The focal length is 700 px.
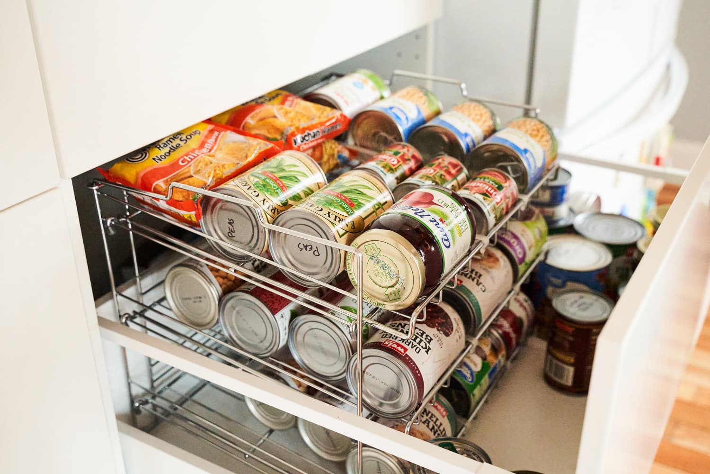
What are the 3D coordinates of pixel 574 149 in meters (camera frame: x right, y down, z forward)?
(0.48, -0.19, 1.52)

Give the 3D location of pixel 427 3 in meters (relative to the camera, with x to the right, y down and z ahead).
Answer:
(0.14, -0.45, 1.34)

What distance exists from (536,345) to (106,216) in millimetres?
751

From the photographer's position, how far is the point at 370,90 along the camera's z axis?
124 centimetres

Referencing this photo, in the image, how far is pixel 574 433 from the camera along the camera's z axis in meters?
1.05

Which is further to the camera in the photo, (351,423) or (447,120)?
(447,120)

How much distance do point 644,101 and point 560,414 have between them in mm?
1383

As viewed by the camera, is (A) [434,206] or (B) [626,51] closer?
(A) [434,206]

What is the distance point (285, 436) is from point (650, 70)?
1639 millimetres

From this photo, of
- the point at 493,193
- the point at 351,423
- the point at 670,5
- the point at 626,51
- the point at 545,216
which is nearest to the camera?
the point at 351,423

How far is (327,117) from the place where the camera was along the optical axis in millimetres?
1096

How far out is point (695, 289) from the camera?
3.56 ft

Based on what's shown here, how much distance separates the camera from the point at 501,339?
3.68 ft

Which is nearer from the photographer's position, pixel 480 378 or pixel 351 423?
pixel 351 423

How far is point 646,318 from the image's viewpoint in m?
0.65

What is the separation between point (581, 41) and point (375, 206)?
73 cm

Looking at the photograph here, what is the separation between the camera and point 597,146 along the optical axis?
1695 mm

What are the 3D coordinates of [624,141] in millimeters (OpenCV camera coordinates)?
(699, -248, 1817)

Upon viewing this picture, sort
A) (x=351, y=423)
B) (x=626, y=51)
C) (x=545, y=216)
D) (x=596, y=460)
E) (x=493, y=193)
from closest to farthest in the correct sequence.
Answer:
(x=596, y=460)
(x=351, y=423)
(x=493, y=193)
(x=545, y=216)
(x=626, y=51)

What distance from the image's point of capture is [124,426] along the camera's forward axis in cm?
96

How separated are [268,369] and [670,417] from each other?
2.66 feet

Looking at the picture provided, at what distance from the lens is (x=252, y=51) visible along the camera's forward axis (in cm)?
95

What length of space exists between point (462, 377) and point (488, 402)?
0.10 meters
